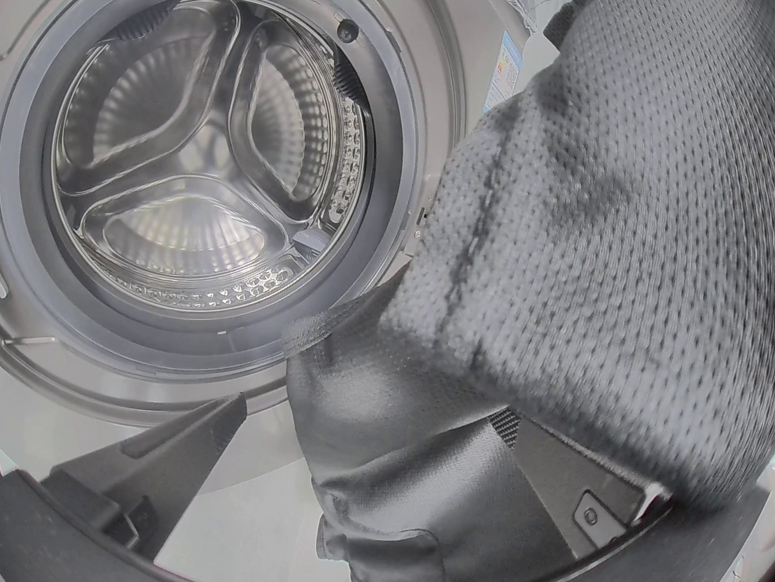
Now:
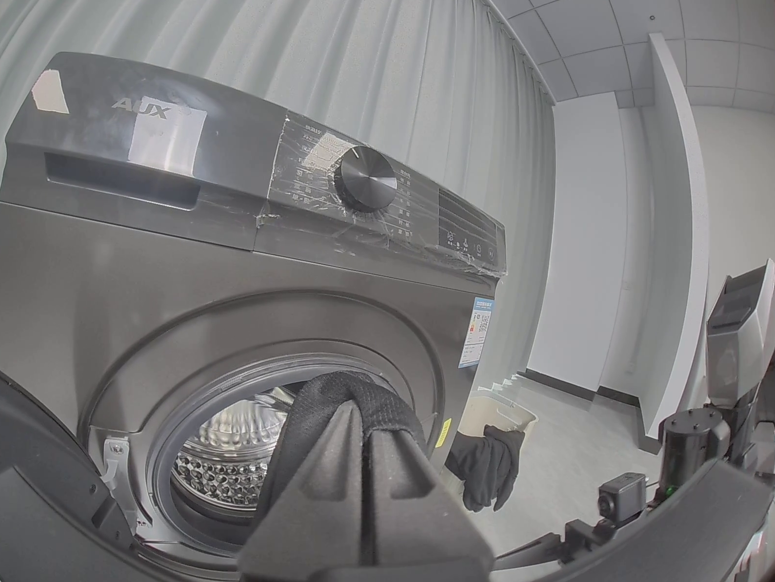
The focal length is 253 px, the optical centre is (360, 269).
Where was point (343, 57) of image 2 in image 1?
out of view
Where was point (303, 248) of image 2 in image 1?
out of view
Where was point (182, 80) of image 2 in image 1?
out of view
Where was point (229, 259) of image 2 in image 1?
out of view
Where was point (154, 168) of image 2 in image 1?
out of view
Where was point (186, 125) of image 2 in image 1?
out of view
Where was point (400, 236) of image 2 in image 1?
out of view
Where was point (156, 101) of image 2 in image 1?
out of view
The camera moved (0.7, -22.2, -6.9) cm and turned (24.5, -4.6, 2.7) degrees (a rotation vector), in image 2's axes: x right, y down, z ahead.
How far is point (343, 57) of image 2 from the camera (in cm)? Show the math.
Same point in image 1: out of view, so can't triangulate
Depth ≈ 76.0 cm
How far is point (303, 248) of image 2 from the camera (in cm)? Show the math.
Same point in image 1: out of view, so can't triangulate
Depth ≈ 20.3 cm
